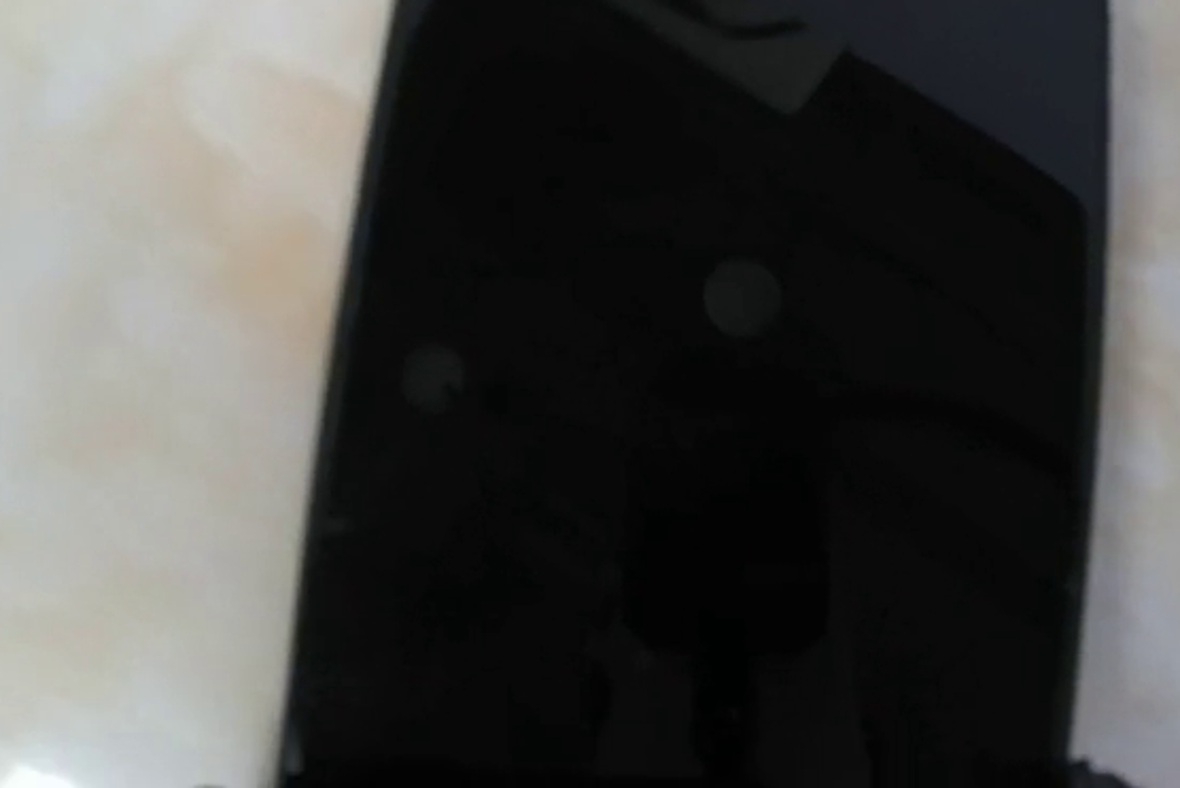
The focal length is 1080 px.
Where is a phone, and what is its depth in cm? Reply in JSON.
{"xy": [705, 464], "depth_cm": 9.2}
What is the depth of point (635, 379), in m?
0.093
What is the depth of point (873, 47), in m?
0.098
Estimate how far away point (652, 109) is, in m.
0.096
